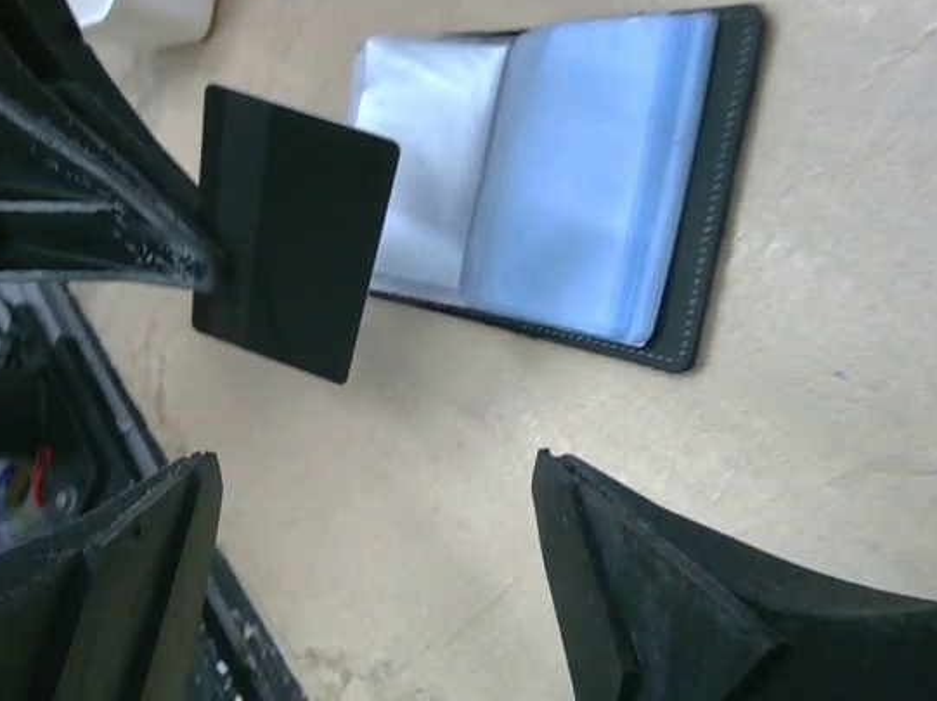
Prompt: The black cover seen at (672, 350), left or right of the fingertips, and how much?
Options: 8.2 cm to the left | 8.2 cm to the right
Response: 8.2 cm to the right

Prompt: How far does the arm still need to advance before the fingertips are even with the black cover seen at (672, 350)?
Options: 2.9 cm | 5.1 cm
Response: 5.1 cm

